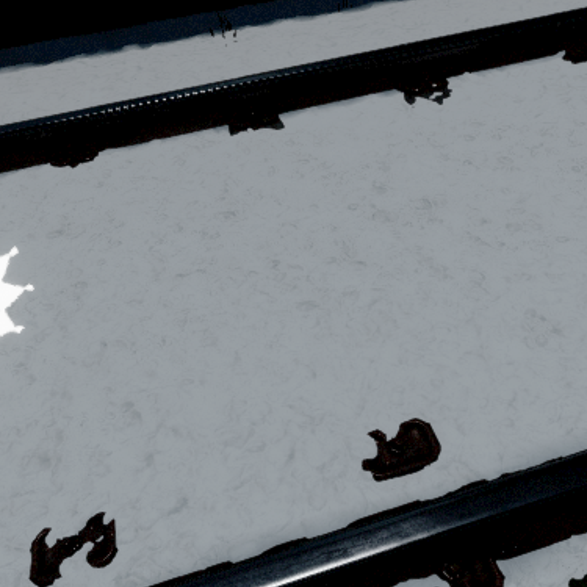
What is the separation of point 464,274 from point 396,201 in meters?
0.46

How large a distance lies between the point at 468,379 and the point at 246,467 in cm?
70

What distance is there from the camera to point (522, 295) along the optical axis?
5.79 feet

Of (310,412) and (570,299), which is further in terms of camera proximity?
(570,299)

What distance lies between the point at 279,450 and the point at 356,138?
62.0 inches

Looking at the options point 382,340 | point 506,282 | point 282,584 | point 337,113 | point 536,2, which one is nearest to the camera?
point 282,584

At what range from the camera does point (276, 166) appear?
227 centimetres

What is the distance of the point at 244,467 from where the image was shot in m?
1.41

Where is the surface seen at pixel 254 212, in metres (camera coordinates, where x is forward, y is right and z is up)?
(2.11, -0.17, 0.35)

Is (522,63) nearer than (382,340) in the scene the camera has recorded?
No

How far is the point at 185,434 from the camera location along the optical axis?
149 centimetres

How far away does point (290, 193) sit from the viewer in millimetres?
2166

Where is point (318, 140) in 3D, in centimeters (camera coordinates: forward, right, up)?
(242, 12, 76)

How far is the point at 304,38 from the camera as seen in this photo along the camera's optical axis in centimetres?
310

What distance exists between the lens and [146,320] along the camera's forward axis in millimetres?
1754

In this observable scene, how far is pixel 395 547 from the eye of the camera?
1122 mm

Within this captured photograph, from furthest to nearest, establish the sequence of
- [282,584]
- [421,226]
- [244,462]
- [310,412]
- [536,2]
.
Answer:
[536,2] > [421,226] > [310,412] > [244,462] > [282,584]

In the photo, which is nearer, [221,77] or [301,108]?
[301,108]

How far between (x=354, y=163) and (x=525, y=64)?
1277 millimetres

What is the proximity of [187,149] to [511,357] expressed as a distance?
66.4 inches

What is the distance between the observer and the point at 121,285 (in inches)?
75.0

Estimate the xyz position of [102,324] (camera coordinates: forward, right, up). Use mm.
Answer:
(1773, -684, -107)

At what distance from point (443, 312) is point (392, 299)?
6.9 inches
